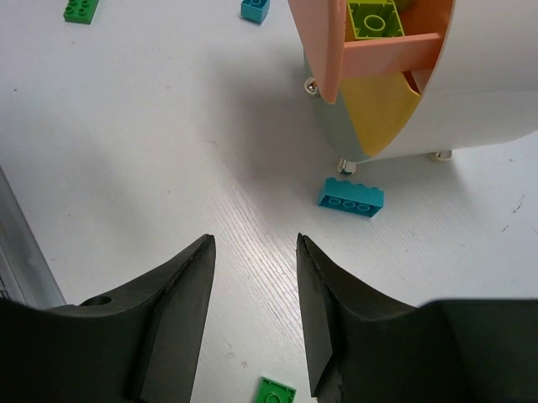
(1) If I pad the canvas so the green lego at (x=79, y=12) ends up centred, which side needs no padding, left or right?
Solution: right
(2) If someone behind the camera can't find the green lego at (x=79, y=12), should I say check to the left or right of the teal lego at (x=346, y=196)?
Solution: left
